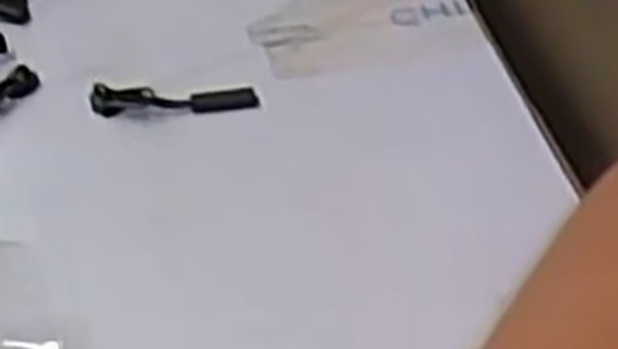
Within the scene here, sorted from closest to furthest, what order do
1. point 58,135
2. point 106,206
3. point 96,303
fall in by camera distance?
point 96,303
point 106,206
point 58,135

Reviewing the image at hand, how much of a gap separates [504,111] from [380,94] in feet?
0.154

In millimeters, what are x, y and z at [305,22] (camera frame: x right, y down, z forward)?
(-1, -60, 496)

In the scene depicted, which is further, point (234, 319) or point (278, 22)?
point (278, 22)

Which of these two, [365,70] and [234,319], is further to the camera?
[365,70]

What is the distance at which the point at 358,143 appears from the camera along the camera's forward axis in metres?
0.438

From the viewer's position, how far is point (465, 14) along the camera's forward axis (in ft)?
1.617

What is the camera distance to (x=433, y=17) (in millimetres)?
491

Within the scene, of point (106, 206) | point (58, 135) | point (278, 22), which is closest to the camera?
point (106, 206)

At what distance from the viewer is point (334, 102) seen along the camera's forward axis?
457 millimetres

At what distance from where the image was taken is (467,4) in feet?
1.629

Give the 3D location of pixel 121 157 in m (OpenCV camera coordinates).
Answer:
(-0.066, -0.006, 0.437)

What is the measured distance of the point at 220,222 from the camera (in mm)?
406

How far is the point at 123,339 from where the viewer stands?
36.0 centimetres

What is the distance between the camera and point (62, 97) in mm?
464

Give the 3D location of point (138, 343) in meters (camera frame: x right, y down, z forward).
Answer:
(-0.050, 0.049, 0.360)

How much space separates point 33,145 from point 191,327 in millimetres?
119

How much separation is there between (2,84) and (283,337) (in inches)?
6.66

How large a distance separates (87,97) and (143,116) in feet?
0.081

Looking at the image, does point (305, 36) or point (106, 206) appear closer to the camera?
point (106, 206)

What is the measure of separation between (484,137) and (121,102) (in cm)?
13.1

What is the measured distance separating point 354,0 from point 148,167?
12.3 cm

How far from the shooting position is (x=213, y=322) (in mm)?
371
